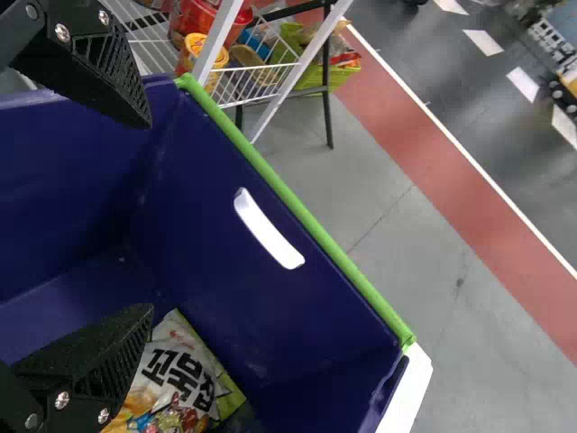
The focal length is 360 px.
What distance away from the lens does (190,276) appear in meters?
0.495

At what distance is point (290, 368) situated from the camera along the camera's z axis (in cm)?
45.3

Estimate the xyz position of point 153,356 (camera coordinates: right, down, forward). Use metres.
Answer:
(-0.186, 0.192, 0.474)

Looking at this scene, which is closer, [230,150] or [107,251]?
[230,150]

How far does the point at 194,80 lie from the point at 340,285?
0.848 feet

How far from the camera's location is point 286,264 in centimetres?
38.9

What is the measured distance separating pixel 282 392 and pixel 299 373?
0.116 feet

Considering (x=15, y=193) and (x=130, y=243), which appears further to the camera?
(x=130, y=243)

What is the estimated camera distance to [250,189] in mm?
376

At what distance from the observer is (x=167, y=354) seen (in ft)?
1.591

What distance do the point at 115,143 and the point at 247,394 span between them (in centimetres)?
38.9

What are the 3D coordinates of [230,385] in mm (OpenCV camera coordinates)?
(-90, 249, 513)

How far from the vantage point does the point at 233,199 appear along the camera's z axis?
1.295 ft

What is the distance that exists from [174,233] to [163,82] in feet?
0.699

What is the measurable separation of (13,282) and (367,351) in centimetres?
42.2

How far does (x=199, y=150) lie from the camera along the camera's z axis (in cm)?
39.2

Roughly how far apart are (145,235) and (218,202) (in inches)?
7.00

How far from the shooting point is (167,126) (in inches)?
15.67

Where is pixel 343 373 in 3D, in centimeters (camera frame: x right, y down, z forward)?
(5.4, 17.1, 37.8)

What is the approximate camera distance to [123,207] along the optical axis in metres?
0.480
